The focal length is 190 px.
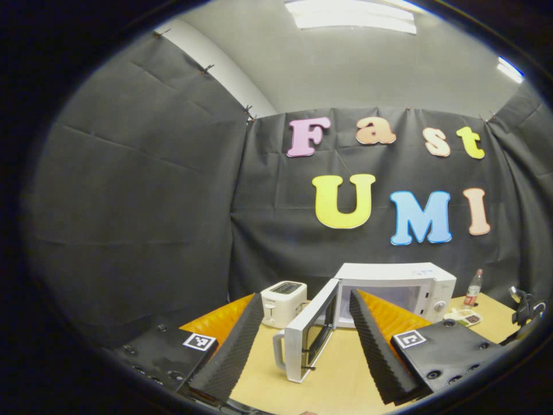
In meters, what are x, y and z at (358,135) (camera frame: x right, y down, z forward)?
(0.506, -0.536, 1.016)

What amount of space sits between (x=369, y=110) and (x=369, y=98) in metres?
1.56

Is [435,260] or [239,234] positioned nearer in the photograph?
[435,260]

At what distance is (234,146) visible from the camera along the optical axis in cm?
120.2

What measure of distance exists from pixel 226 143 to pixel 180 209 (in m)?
0.59

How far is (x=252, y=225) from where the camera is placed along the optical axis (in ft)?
3.58

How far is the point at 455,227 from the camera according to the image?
632 millimetres

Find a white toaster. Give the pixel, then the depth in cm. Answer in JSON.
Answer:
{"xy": [283, 302], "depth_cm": 57.6}

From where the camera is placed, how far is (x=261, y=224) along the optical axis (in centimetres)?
107.6

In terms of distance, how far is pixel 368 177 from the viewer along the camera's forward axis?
0.91 meters

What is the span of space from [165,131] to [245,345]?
101.2cm

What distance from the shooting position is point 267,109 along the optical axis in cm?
253.6

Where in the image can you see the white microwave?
[394, 288]

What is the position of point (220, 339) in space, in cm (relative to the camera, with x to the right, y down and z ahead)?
(-3.5, 8.1, 7.3)

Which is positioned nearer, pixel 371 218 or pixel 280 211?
pixel 371 218

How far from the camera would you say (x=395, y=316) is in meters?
0.08

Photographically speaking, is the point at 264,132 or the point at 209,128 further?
the point at 264,132

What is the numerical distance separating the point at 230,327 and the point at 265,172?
44.28 inches

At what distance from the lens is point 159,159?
0.73 meters
